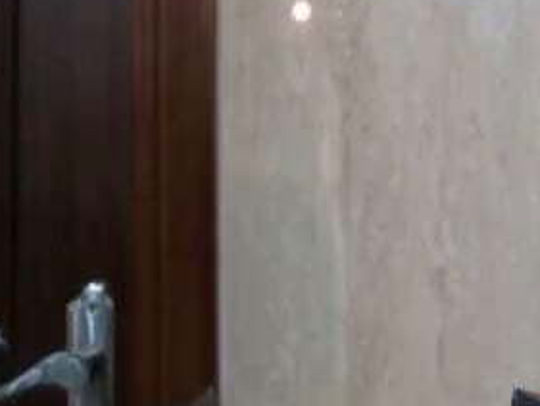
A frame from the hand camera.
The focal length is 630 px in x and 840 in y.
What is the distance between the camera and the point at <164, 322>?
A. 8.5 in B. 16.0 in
B

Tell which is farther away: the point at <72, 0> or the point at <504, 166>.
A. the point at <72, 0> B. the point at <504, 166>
A

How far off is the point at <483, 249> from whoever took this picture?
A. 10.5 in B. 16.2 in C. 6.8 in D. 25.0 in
B

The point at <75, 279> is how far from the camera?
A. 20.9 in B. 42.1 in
A

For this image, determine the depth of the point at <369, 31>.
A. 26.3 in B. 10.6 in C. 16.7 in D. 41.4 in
C

